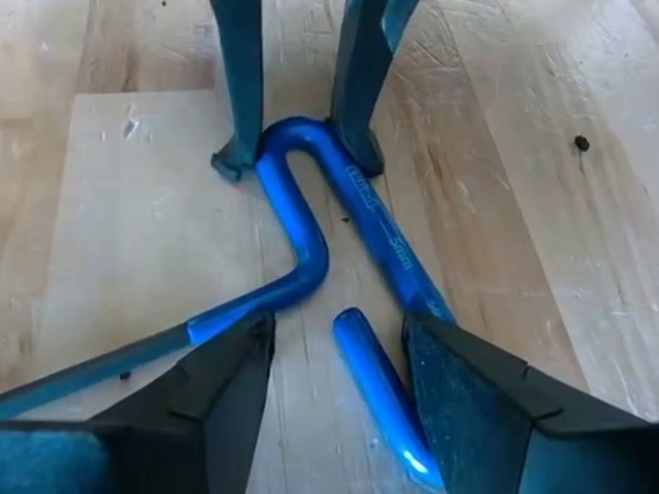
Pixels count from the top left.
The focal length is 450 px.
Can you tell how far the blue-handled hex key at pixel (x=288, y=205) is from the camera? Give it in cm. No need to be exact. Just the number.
12
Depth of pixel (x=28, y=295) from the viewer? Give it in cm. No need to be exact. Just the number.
11
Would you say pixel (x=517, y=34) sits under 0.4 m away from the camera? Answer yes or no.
Yes.
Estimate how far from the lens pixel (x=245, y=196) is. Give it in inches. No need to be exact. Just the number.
5
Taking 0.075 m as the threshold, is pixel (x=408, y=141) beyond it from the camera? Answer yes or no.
Yes.
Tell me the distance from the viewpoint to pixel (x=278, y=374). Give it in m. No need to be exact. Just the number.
0.10
